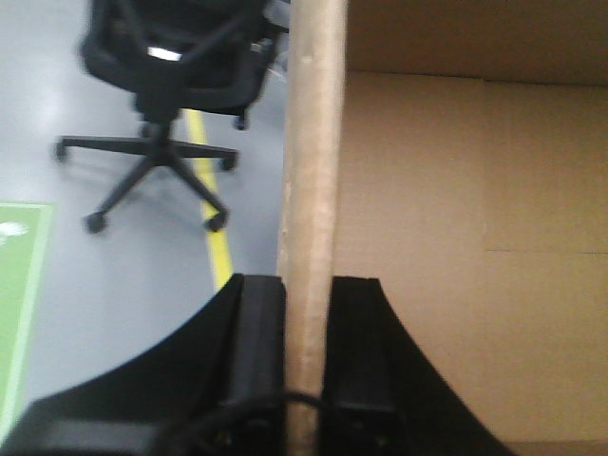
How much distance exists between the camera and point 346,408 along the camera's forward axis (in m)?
0.075

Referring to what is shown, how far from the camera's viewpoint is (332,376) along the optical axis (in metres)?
0.081

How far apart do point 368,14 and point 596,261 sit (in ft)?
0.763

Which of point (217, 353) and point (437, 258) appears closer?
point (217, 353)

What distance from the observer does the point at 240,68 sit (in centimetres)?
112.3

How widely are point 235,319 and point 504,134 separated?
11.44 inches

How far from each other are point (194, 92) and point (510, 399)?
3.162 ft

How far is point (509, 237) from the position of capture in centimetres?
31.4

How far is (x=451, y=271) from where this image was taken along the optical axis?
30.3 centimetres

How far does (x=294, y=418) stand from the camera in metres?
0.084

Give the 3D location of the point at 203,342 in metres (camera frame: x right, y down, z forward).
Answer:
(-0.015, 0.023, 0.081)

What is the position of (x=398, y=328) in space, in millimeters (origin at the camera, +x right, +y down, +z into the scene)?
(21, 24, 95)

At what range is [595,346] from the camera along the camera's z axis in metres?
0.318

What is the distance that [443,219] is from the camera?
0.309m

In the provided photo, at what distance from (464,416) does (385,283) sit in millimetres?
232

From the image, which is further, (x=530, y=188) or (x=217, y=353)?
(x=530, y=188)

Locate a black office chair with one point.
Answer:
(171, 56)
